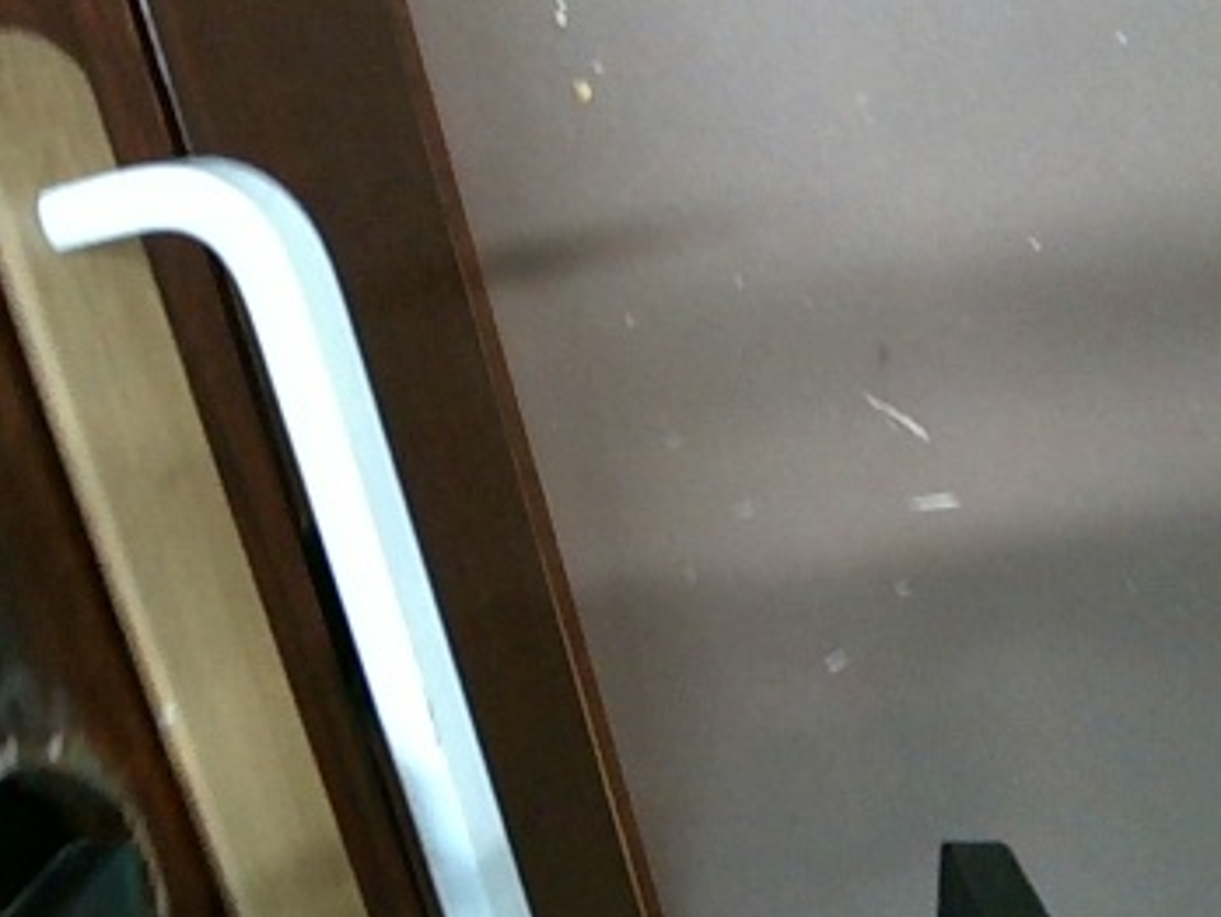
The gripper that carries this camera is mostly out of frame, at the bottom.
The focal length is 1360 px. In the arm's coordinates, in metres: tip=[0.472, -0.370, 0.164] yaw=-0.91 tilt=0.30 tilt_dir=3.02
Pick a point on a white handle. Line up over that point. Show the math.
White handle: at (215, 201)
Going straight down, the gripper lands at: (735, 433)
Gap right in the image ≈ -0.044 m
Gap up in the image ≈ 0.080 m
Image right, in the arm's axes = (cos(yaw), sin(yaw)) = (cos(-0.91), sin(-0.91)) = (0.614, -0.790)
Image up, in the arm's axes = (-sin(yaw), cos(yaw)) = (0.790, 0.614)
Move = gap right * image right + gap up * image up = -0.044 * (0.614, -0.790) + 0.080 * (0.790, 0.614) = (0.036, 0.084) m
Target = tip + move = (0.472, -0.370) + (0.036, 0.084) = (0.508, -0.286) m
Distance to move = sqrt(0.036^2 + 0.084^2) = 0.091 m
Already lined up (within 0.02 m)? 0.091 >= 0.02, so no
